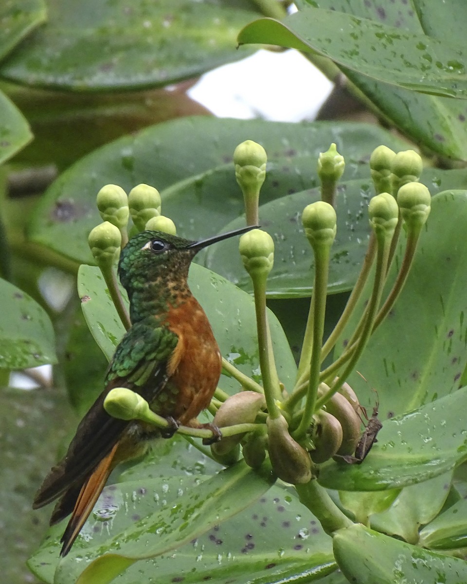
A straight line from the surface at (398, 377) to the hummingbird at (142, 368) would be 2.8 in long.
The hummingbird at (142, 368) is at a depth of 11.8 in.
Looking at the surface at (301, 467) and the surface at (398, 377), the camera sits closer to the surface at (301, 467).
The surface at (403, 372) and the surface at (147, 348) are 2.8 in apart.
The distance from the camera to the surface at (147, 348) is 11.9 in.
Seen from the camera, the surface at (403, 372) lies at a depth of 13.1 in.
